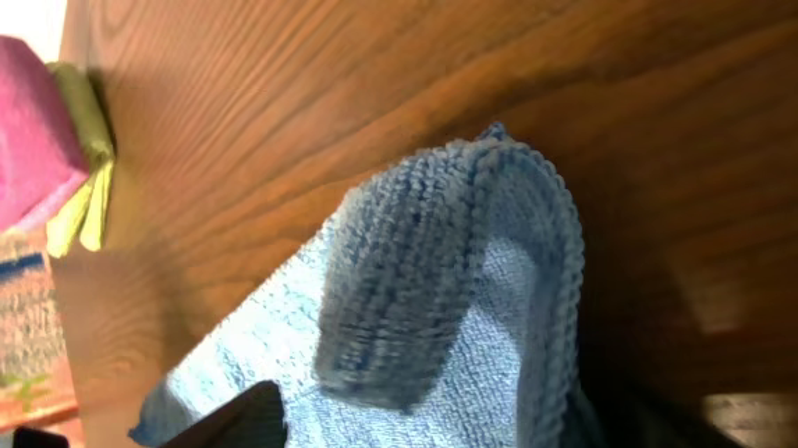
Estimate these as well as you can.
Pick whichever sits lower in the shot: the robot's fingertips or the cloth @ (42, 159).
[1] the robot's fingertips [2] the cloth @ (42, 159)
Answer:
[1] the robot's fingertips
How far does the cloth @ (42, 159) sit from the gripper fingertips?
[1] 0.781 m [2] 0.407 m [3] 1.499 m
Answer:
[2] 0.407 m
